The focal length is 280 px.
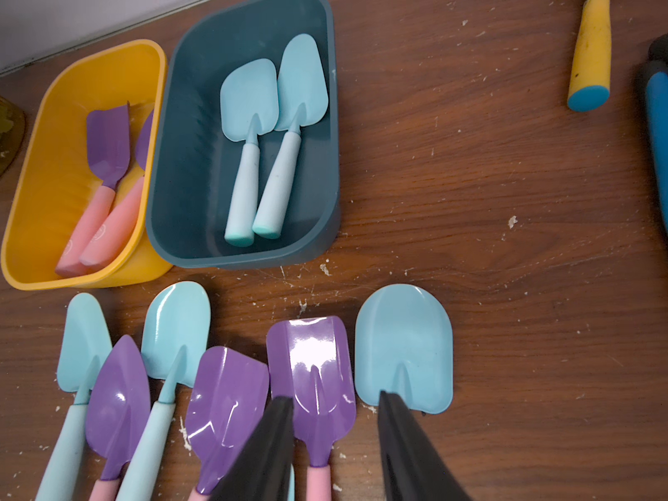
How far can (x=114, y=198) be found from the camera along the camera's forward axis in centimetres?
33.6

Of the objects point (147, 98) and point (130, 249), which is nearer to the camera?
point (130, 249)

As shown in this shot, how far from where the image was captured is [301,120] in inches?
11.56

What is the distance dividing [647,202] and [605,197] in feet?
0.088

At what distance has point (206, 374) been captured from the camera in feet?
0.773

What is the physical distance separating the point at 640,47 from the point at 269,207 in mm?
355

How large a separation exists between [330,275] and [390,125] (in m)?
0.154

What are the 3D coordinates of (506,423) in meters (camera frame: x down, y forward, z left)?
(0.114, 0.203, -0.121)

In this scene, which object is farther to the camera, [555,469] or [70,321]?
[70,321]

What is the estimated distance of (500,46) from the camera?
287mm

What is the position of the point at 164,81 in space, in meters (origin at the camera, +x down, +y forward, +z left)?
(-0.155, 0.272, 0.168)

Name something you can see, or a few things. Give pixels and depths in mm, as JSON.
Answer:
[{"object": "purple shovel", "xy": [311, 360], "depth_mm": 225}]

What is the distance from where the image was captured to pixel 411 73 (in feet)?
0.983

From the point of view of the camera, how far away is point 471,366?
0.713ft

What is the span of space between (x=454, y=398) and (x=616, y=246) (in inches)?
6.40

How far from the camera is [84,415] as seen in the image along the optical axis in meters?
0.261

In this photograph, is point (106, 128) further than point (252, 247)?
Yes

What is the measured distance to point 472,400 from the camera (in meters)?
0.211
